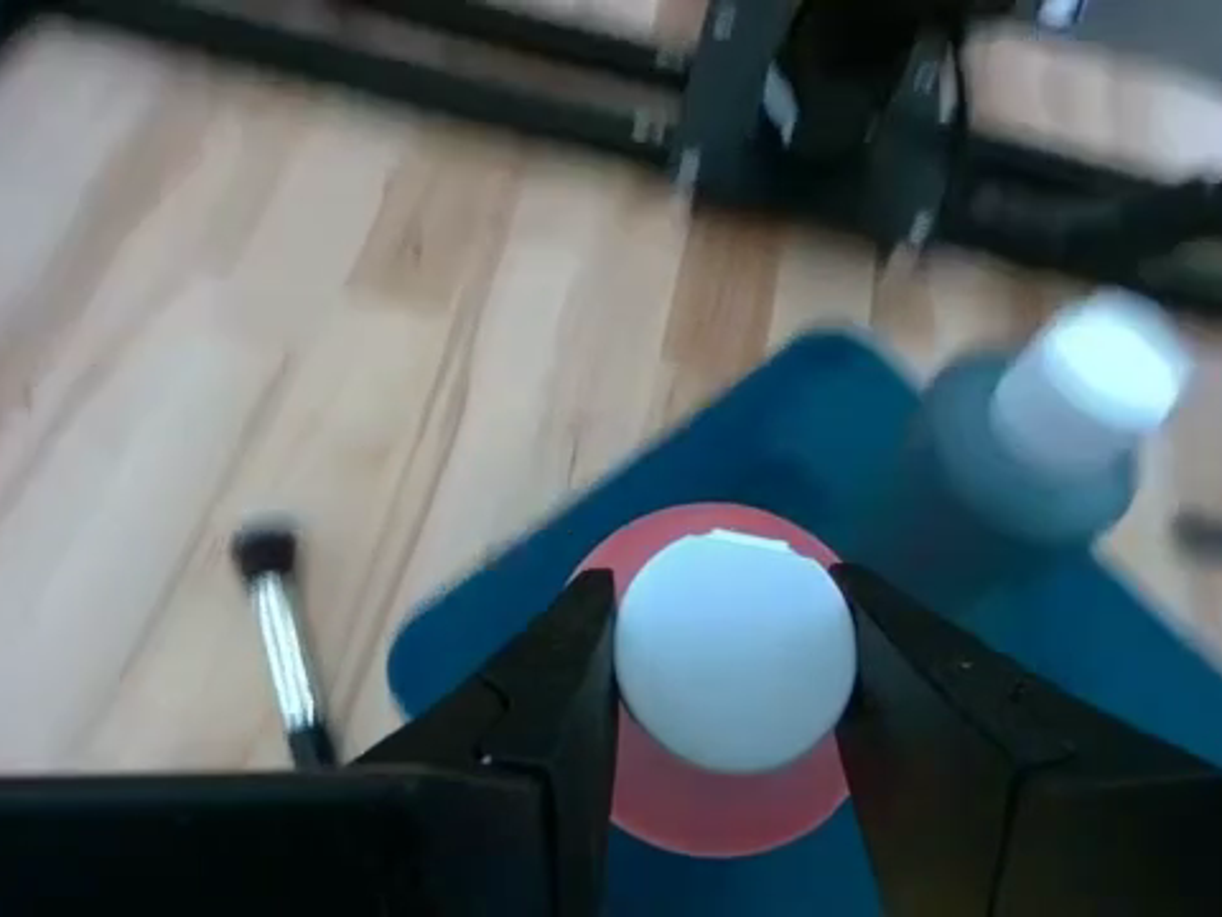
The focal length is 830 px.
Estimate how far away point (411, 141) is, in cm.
37.9
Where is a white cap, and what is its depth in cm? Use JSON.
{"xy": [1088, 393], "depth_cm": 15.3}
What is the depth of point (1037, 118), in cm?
45.3
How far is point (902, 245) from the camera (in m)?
0.394
